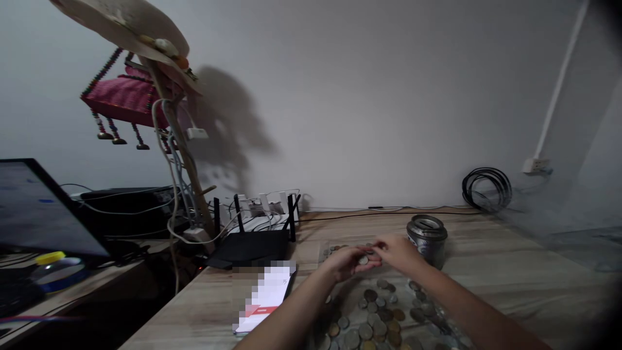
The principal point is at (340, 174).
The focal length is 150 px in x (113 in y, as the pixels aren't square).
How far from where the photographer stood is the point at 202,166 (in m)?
0.697

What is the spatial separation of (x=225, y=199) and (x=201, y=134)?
425mm

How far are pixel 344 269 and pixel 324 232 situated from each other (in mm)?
268

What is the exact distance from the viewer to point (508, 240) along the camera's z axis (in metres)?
0.502

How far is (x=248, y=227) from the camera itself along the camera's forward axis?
586 mm

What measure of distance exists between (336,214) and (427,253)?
0.426m

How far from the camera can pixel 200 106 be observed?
1.902 feet

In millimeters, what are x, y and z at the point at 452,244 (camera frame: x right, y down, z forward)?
(357, 298, 491)

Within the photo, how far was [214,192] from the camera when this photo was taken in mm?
749

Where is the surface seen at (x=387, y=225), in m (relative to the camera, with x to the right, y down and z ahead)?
(0.184, 0.266, 0.604)

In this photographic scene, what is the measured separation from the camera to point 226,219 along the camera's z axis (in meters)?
0.581

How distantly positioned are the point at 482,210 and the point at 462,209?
0.078 meters

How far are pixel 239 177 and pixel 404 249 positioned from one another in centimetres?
76.1

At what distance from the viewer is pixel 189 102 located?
22.84 inches

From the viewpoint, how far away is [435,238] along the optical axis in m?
0.371

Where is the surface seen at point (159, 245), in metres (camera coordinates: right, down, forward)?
(-0.678, 0.352, 0.571)

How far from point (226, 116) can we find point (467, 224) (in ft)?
3.757

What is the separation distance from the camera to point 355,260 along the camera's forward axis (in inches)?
14.09
